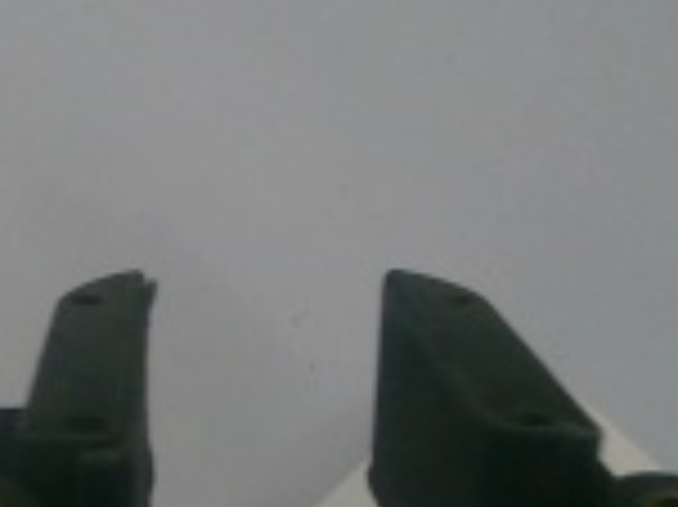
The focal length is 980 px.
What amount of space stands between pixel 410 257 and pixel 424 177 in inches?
1.12

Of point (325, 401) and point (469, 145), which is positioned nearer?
point (325, 401)

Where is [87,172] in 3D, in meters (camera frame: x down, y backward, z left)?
(-0.022, -0.260, 0.069)

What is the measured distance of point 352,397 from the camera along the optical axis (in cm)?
24.2

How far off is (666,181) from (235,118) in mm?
127

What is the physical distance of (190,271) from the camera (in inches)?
9.88

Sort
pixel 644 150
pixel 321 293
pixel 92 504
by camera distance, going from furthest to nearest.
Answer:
pixel 644 150
pixel 321 293
pixel 92 504

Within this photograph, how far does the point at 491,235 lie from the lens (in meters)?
0.28

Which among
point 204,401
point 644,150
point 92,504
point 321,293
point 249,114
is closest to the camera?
point 92,504

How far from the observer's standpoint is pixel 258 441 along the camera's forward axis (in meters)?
0.23

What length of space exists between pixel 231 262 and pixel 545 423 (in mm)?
183

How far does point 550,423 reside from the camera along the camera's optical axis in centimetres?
7.8

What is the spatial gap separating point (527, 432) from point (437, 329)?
0.69 inches

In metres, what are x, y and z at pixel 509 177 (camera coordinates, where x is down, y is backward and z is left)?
(-0.021, -0.293, -0.047)

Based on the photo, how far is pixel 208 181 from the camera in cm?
26.8

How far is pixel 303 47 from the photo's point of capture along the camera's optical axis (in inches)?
11.95

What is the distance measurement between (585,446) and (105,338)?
0.04m

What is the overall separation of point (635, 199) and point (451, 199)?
0.06 m

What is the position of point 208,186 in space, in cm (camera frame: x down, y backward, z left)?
(-1.8, -26.7, 3.6)

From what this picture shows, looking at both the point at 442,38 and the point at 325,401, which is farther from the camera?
the point at 442,38

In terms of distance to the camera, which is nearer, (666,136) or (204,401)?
(204,401)

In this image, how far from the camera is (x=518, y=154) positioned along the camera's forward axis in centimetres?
29.8

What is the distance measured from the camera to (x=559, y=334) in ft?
0.88
